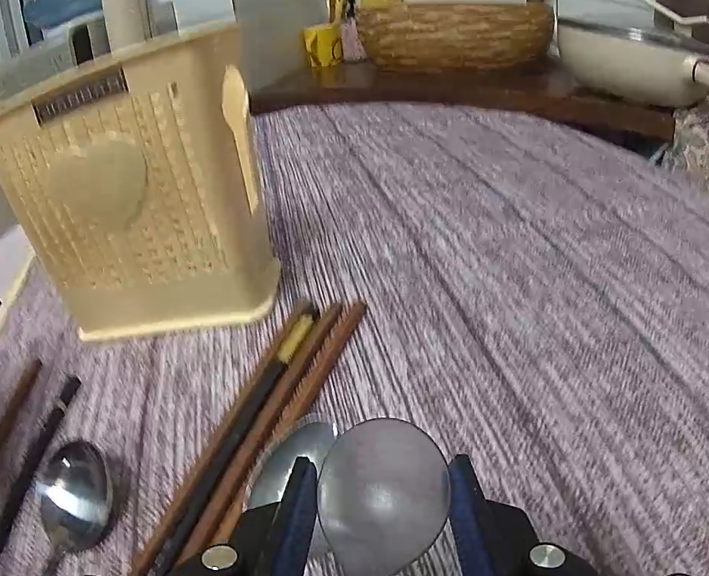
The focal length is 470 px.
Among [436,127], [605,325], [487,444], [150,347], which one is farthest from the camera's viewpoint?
[436,127]

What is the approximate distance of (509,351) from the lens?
210mm

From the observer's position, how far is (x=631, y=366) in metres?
0.191

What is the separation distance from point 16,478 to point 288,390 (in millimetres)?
153

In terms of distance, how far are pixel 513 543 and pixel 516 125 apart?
0.508m

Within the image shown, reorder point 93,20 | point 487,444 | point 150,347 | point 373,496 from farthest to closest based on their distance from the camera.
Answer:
point 93,20, point 150,347, point 487,444, point 373,496

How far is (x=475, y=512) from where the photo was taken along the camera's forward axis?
8.7 centimetres

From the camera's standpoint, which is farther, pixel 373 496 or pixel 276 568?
pixel 373 496

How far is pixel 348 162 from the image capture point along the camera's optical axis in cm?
43.3

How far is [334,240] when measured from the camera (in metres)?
0.313

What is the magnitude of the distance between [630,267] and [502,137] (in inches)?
9.98

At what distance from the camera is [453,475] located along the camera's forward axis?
109mm

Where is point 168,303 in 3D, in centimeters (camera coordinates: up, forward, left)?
(-0.6, 24.6, 10.4)

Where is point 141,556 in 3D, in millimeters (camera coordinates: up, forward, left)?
(-96, 138, 81)

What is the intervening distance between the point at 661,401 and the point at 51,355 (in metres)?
0.344

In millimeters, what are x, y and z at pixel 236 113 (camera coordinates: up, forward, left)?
(87, 214, 58)

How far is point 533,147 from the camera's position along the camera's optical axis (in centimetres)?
43.1

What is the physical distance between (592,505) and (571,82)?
2.590 ft

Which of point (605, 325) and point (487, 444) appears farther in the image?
point (605, 325)

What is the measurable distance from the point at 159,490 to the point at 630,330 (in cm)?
23.8

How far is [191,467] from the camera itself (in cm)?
17.7

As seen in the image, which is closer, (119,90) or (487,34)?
(119,90)

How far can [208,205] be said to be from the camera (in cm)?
21.1
